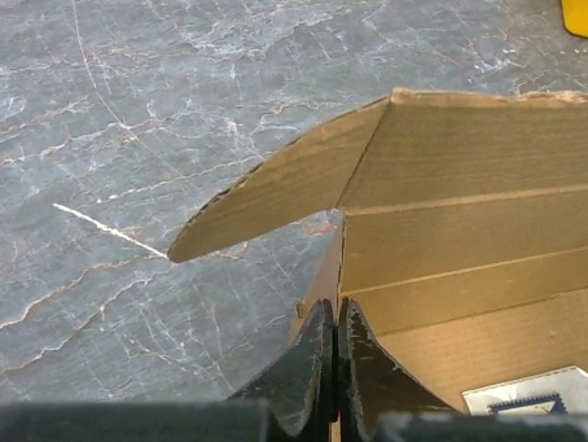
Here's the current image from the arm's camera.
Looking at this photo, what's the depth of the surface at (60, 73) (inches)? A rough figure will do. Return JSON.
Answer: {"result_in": 12}
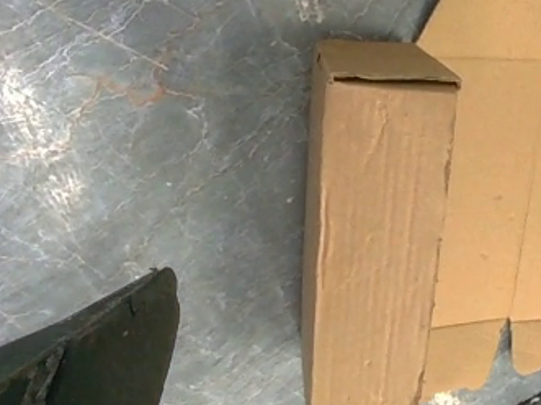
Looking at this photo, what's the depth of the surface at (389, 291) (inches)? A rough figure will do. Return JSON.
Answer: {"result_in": 10}
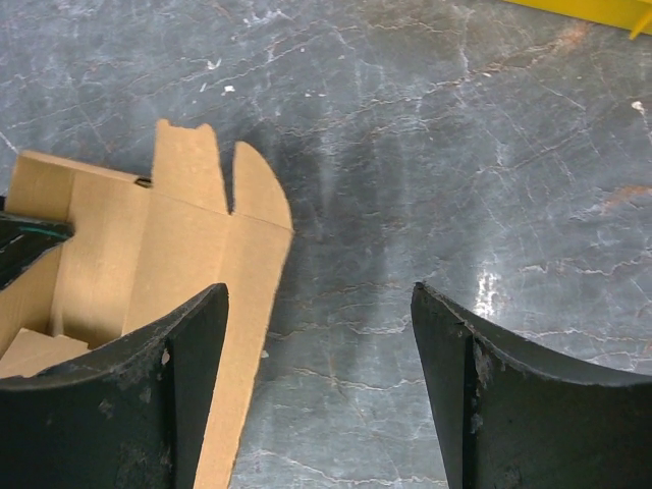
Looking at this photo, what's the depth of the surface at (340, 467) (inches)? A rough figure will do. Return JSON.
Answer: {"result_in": 11}
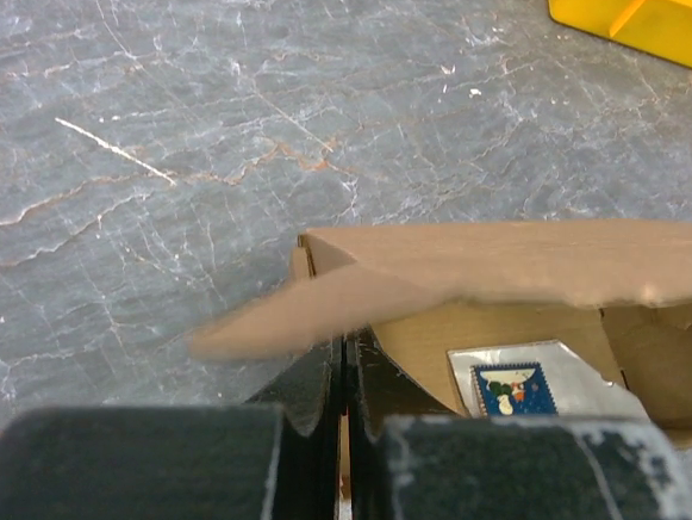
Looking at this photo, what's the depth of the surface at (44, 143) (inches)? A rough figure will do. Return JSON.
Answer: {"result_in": 9}
